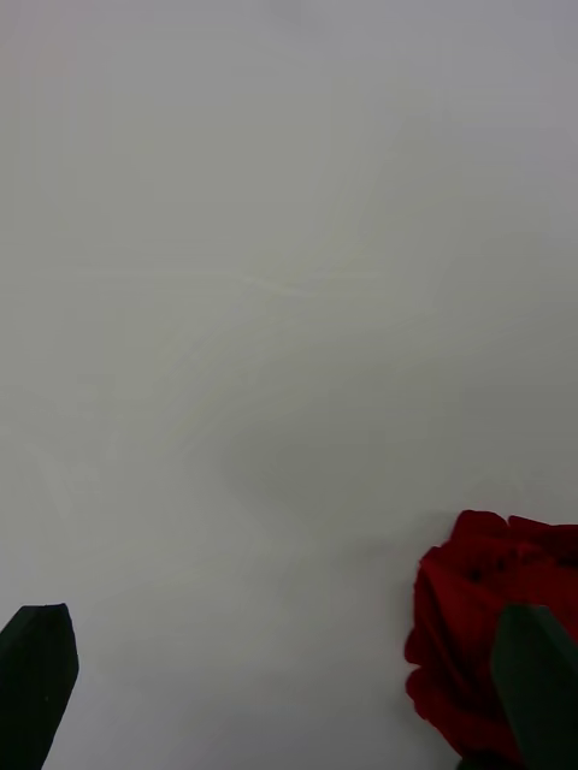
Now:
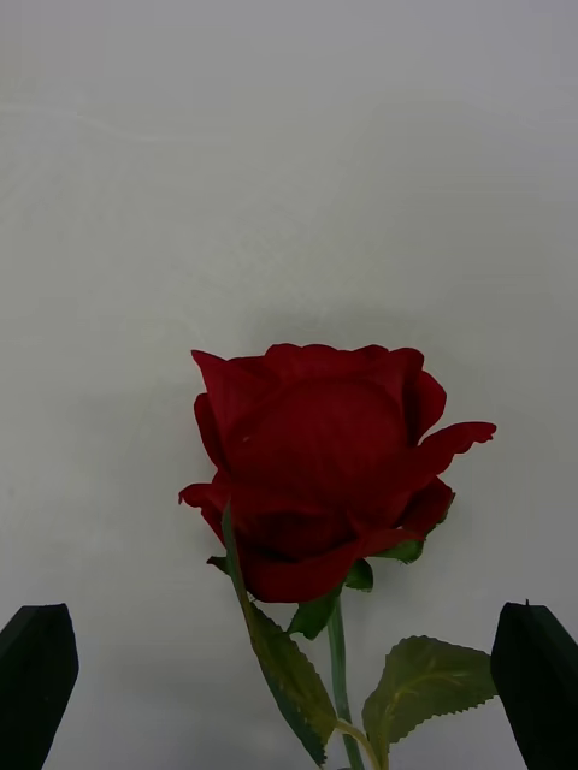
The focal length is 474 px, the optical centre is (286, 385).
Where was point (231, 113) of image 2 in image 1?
[391, 262]
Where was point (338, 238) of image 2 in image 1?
[508, 387]
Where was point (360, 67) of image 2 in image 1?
[514, 205]
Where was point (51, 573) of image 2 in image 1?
[252, 751]
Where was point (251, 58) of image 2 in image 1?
[405, 203]
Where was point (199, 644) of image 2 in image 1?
out of view
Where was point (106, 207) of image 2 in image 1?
[277, 368]
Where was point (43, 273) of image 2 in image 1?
[221, 441]
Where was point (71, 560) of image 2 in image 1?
[271, 736]
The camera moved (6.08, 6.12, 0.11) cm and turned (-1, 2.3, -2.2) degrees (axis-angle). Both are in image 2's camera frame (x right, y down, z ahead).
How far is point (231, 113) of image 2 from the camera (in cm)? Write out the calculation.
Same point in image 1: (391, 262)
Lens distortion: small
With the camera's turn undone = (391, 262) rotated by (1, -2.3, 2.2) degrees = (376, 258)
Disparity in x = 376 - 231 = 145 px
Pixels from centre = 376 - 286 = 90 px
Depth = (focal length · move right - pixels from centre · move ahead) / disparity = (474 · 6.08 - 90 · 0.11) / 145 = (2881.92 - 9.9) / 145 = 2872.02 / 145 = 19.8 cm
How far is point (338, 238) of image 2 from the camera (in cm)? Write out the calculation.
Same point in image 1: (508, 387)
Lens distortion: small
With the camera's turn undone = (508, 387) rotated by (1, -2.3, 2.2) degrees = (485, 387)
Disparity in y = 387 - 238 = 149 px
Pixels from centre = 387 - 385 = 2 px
Depth = (focal length · move down - pixels from centre · move ahead) / disparity = (474 · 6.12 - 2 · 0.11) / 149 = (2900.88 - 0.22) / 149 = 2900.66 / 149 = 19.5 cm
